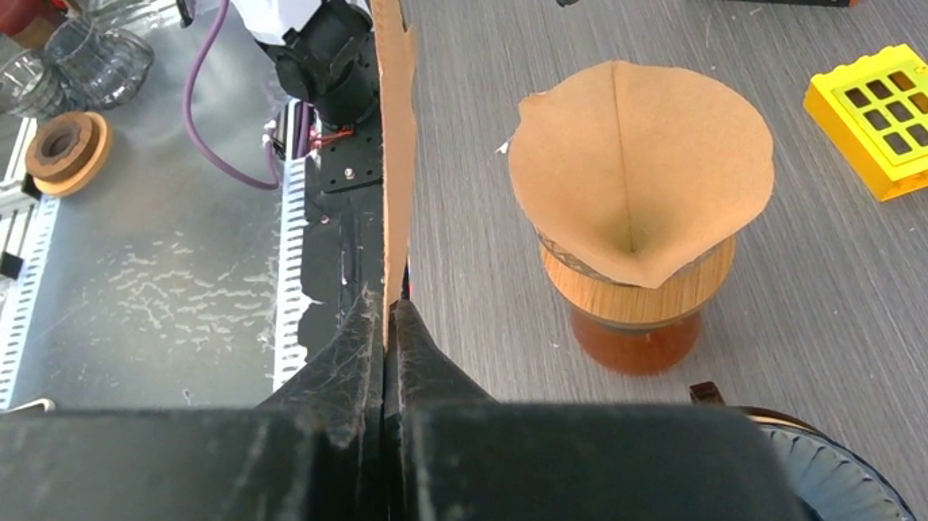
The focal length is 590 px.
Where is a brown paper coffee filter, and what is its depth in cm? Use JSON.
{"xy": [643, 145], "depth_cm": 29.1}
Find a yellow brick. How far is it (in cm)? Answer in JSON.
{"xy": [885, 108], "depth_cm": 40.1}
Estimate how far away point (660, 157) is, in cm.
29.0
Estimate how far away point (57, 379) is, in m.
0.625
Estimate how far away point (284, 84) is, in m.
0.541
